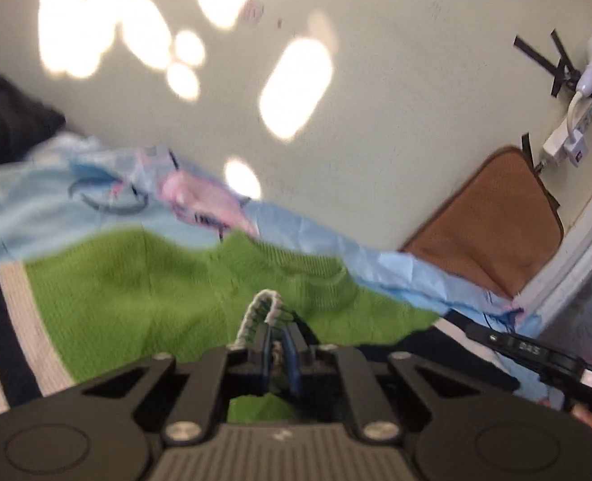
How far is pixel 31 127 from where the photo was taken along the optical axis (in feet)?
0.761

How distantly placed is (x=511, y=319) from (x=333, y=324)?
1.431 ft

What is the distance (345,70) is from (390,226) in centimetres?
22.9

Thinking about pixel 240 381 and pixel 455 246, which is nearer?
pixel 240 381

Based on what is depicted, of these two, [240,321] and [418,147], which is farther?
[418,147]

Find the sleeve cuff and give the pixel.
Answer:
[262,306]

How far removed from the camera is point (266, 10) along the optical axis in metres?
0.292

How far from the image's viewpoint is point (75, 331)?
0.458 ft

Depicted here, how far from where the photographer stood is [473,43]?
1.092ft

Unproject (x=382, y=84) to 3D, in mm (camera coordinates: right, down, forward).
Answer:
(102, -184, 357)

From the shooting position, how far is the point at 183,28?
0.287 meters

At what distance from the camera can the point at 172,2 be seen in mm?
267

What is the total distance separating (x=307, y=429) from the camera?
2.34 inches

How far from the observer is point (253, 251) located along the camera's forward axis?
0.908 feet

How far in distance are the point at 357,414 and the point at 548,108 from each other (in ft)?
1.880

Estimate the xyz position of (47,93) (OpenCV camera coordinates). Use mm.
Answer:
(-289, -178, 287)

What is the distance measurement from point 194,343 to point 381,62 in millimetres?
348

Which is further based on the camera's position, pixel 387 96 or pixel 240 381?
pixel 387 96
